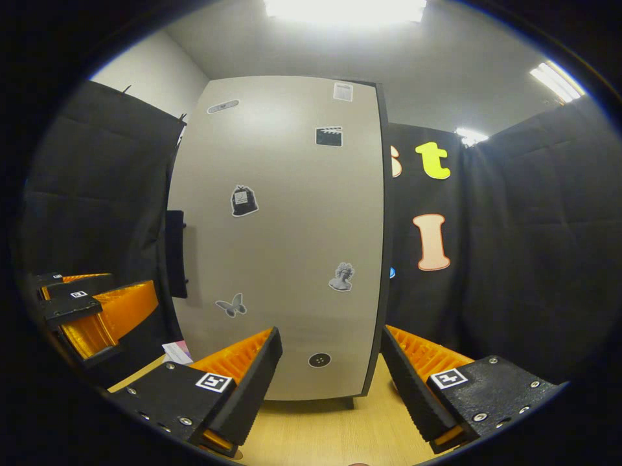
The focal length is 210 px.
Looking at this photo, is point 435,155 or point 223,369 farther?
point 435,155

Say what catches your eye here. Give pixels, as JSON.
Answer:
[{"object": "pale wooden table", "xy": [327, 434]}]

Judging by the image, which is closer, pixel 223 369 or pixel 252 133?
pixel 223 369

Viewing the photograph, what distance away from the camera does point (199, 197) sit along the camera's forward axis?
0.215 metres

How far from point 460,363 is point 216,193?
0.897 feet

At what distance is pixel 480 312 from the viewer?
2.102 feet

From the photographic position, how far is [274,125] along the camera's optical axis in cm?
23.4

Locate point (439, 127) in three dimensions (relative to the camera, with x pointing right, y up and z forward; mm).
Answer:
(773, 753, 941)

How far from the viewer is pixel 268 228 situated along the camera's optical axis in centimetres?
23.0

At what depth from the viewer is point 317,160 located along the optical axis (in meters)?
0.243

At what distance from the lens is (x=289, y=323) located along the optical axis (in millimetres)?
229

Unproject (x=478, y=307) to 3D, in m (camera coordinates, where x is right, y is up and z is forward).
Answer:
(0.759, -0.385, 0.659)

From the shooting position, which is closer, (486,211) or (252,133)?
(252,133)

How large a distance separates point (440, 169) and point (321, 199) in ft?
3.310

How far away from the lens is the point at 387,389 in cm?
43.0

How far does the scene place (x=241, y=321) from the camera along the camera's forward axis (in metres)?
0.218

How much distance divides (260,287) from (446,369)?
20.4 cm

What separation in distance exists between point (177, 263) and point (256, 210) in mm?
118
